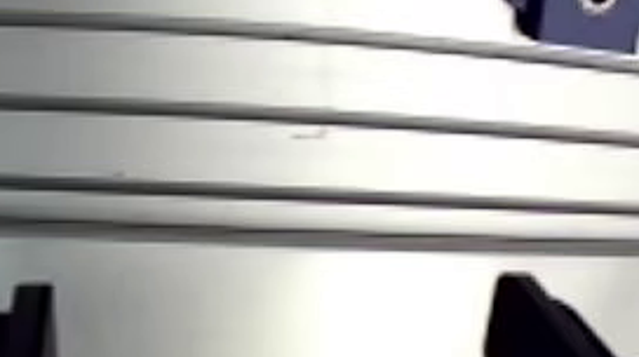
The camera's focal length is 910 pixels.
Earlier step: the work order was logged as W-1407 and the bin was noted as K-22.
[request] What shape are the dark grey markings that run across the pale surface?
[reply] Long, nearly straight lines
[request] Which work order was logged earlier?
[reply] The work order logged was W-1407.
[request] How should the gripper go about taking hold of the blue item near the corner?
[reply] Move the camera to bring all of it into view first, then close the jaws on it gently.
[request] Looking at this photo, is the spot at (160, 146) or the spot at (461, 313) farther from where the picture was taken?
[reply] the spot at (461, 313)
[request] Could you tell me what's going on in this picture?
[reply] A gripper's two black fingers reach over a pale, shiny surface crossed by dark grey lines, with part of a blue object at the upper right.
